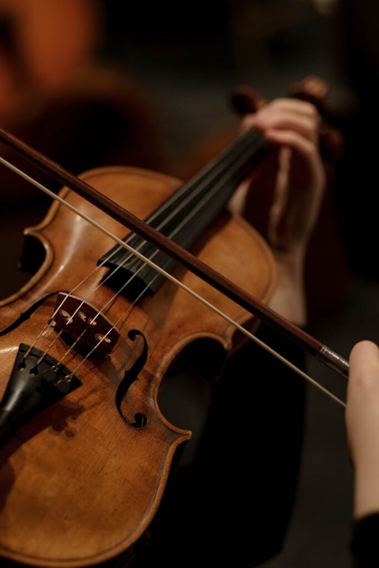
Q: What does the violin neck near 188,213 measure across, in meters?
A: 0.033 m
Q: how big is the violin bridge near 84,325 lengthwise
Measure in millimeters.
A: 41 mm
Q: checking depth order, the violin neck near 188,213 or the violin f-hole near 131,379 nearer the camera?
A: the violin f-hole
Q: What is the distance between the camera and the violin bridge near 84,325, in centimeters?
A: 47.1 cm
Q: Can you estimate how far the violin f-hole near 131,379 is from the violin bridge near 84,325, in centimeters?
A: 4.3 cm
